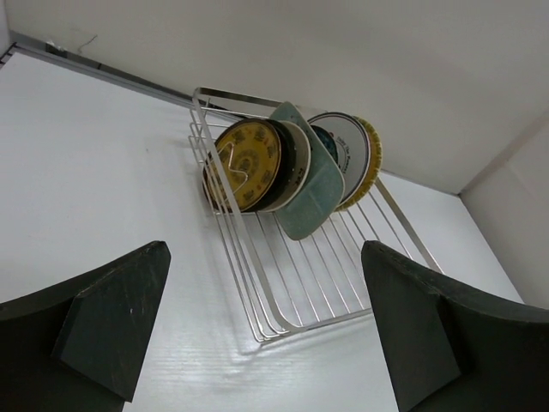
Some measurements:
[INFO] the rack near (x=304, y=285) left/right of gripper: right
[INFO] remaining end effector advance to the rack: 15.6 cm
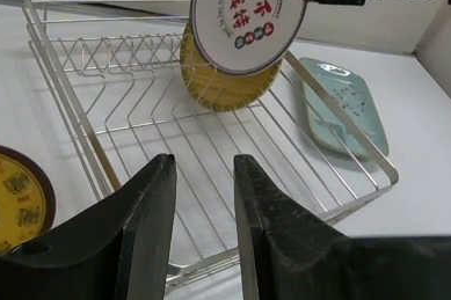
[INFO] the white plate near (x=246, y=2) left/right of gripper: right
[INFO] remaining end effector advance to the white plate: 37.1 cm
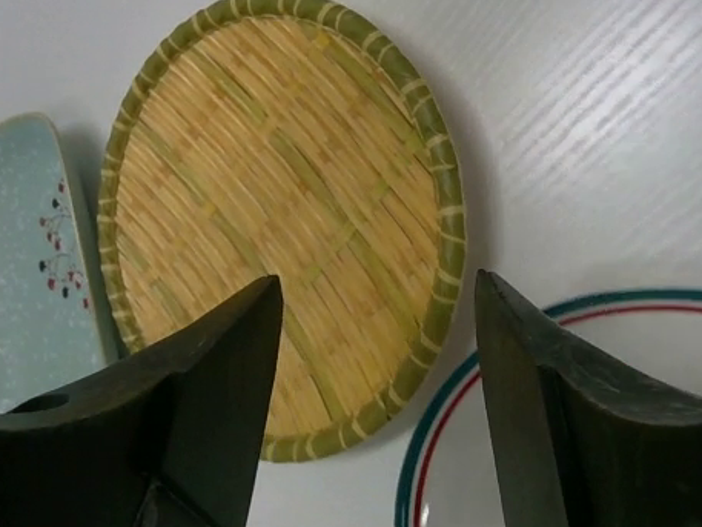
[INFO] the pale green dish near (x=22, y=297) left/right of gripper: left
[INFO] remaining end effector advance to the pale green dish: 9.1 cm
